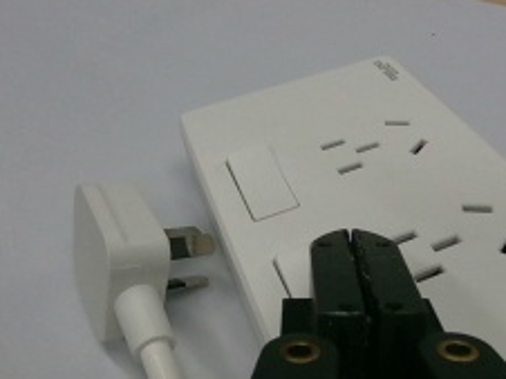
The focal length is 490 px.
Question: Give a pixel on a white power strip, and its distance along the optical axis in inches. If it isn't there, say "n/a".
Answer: x=460, y=232, 5.0 inches

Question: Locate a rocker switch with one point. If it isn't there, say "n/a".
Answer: x=265, y=182

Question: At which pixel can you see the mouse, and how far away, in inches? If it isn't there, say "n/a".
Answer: n/a

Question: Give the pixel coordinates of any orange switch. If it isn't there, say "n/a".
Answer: n/a

